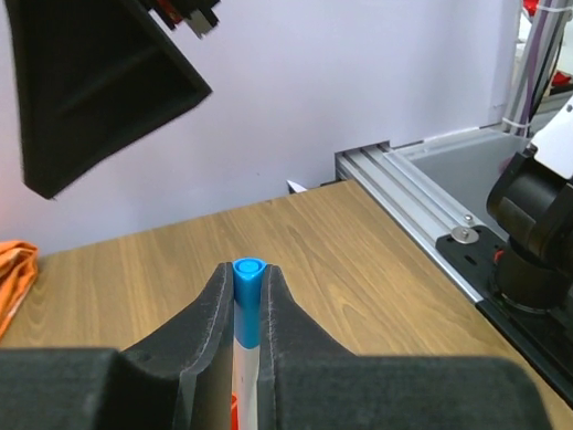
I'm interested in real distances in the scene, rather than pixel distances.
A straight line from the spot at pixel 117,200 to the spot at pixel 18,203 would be eleven centimetres long.
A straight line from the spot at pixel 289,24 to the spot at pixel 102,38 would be forty-three centimetres long.
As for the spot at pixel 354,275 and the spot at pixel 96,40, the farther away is the spot at pixel 354,275.
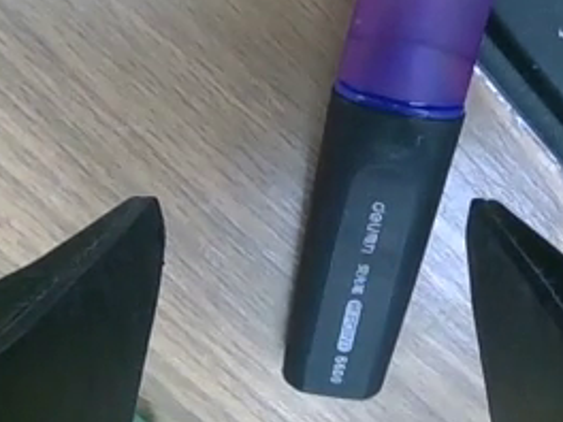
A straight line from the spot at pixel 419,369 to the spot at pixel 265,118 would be seven centimetres long.
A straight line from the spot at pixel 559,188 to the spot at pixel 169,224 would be nine centimetres long.
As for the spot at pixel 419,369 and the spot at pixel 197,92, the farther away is the spot at pixel 419,369.
